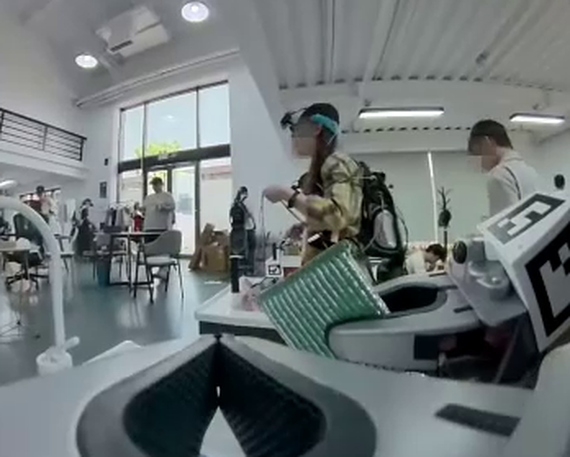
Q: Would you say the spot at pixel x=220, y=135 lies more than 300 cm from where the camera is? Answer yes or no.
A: yes
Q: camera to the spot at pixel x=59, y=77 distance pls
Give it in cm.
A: It's about 363.9 cm away.
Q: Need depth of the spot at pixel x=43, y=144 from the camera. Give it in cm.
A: Depth: 366.8 cm.
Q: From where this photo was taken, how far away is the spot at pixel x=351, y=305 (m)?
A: The depth is 0.178 m.
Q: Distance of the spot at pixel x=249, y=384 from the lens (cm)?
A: Looks like 8.1 cm.
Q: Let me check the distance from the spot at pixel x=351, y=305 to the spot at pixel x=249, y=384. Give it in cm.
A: Looks like 11.3 cm.
